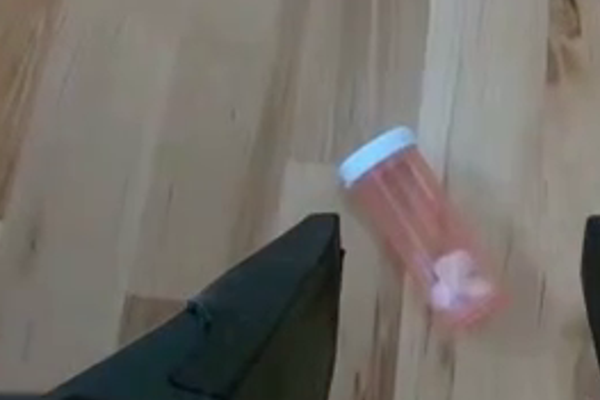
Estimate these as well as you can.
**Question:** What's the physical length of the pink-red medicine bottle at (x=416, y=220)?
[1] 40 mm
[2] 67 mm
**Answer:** [2]

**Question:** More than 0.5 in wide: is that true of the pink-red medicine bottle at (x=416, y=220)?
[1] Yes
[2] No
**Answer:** [1]

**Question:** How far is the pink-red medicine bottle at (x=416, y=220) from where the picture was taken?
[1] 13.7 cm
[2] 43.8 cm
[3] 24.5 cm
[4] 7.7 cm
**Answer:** [3]

